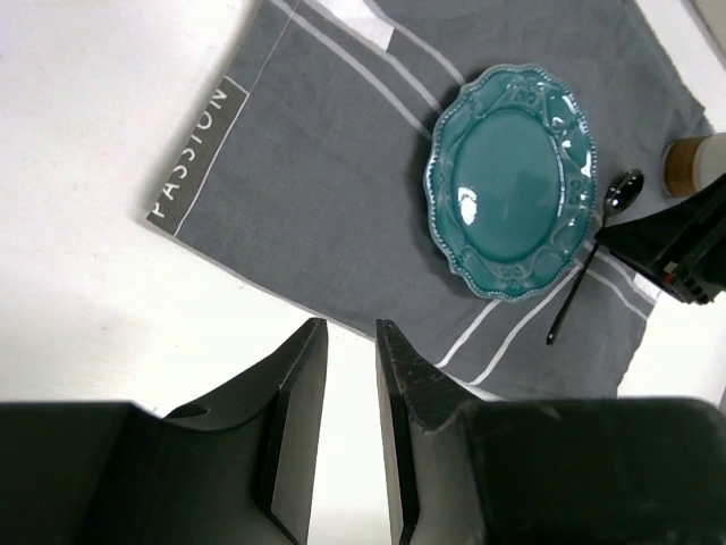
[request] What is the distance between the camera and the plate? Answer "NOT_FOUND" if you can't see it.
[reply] 0.403 meters
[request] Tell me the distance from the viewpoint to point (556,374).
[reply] 0.472 meters
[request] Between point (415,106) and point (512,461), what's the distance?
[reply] 0.346 meters
